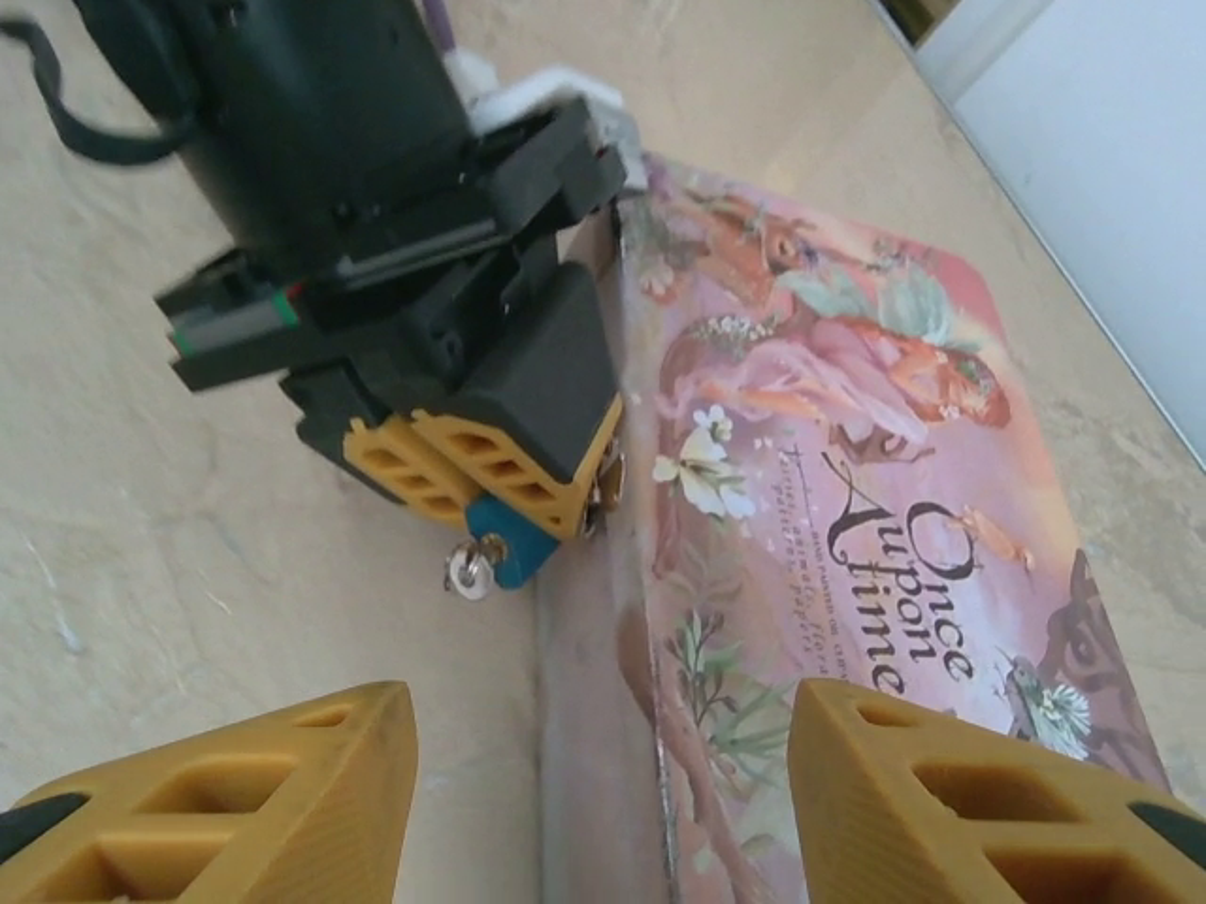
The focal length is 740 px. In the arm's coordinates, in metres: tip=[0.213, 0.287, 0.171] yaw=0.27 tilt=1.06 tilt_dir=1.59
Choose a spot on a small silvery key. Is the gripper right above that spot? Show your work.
Small silvery key: at (466, 571)
Going straight down, the gripper lands at: (388, 809)
Error right in the image ≈ -0.001 m
Error up in the image ≈ 0.047 m
Image right, in the arm's axes = (cos(yaw), sin(yaw)) = (cos(0.27), sin(0.27)) = (0.964, 0.267)
Image up, in the arm's axes = (-sin(yaw), cos(yaw)) = (-0.267, 0.964)
Move = error right × image right + error up × image up = -0.001 × (0.964, 0.267) + 0.047 × (-0.267, 0.964) = (-0.014, 0.045) m
Target = tip + move = (0.213, 0.287) + (-0.014, 0.045) = (0.199, 0.332) m
Distance to move = √((-0.014)² + 0.045²) = 0.047 m
Lined up (within 0.02 m)? 0.047 ≥ 0.02, so no
